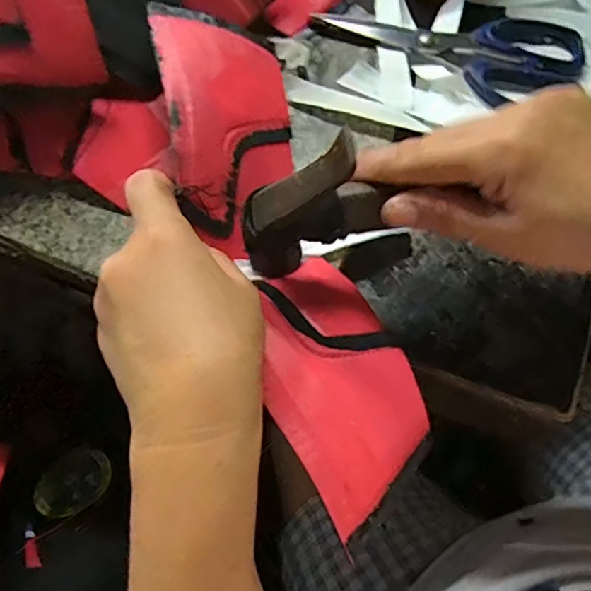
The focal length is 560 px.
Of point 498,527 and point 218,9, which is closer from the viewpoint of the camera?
point 218,9

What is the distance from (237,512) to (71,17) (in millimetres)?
273

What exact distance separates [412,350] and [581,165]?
0.134 metres

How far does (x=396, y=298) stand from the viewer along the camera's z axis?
1.094ft

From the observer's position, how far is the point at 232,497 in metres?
0.204

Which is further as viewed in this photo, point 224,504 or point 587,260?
point 587,260

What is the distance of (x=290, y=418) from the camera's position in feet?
0.820

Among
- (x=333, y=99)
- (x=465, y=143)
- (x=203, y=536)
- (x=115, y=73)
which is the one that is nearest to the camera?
(x=203, y=536)

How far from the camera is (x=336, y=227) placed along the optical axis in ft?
0.869

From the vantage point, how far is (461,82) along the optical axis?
37.5cm

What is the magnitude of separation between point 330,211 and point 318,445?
10.7 cm

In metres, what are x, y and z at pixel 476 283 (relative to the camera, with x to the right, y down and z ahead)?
(0.109, -0.007, 0.336)

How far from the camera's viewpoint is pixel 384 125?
0.359m

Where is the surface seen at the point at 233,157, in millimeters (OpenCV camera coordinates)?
(-35, -78, 315)

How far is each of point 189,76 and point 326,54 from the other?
4.98 inches

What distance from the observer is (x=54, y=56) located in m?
0.306

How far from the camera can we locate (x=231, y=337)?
21.9 centimetres

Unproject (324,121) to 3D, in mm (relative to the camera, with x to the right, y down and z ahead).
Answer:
(19, -113, 363)

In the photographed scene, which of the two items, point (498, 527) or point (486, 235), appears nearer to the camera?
point (486, 235)

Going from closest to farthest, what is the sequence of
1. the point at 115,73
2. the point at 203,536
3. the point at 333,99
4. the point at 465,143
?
the point at 203,536 < the point at 465,143 < the point at 115,73 < the point at 333,99

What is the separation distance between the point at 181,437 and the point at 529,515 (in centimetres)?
30.4

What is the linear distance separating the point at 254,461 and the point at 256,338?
0.049 metres

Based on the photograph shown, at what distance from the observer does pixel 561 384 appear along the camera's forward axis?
12.44 inches
